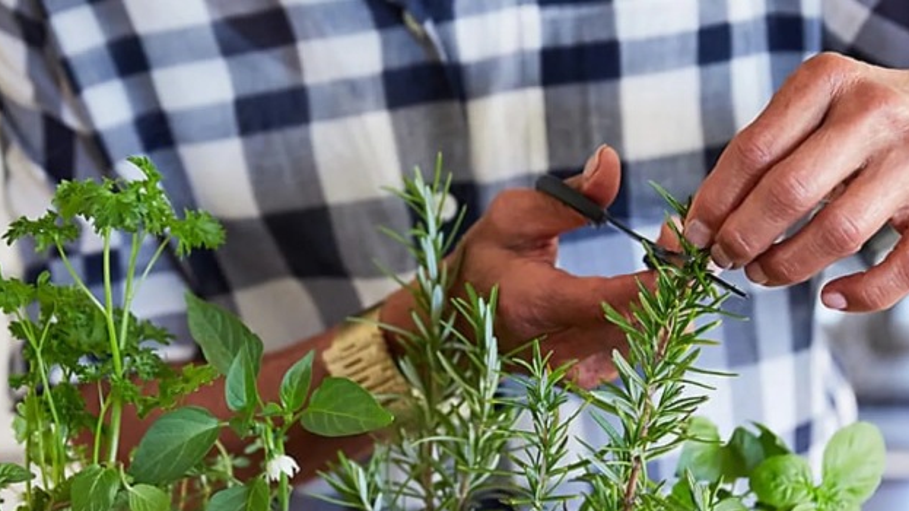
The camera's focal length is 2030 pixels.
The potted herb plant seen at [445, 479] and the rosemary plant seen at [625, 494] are 13 centimeters apart.
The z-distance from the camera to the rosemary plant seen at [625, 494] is 81 centimeters.
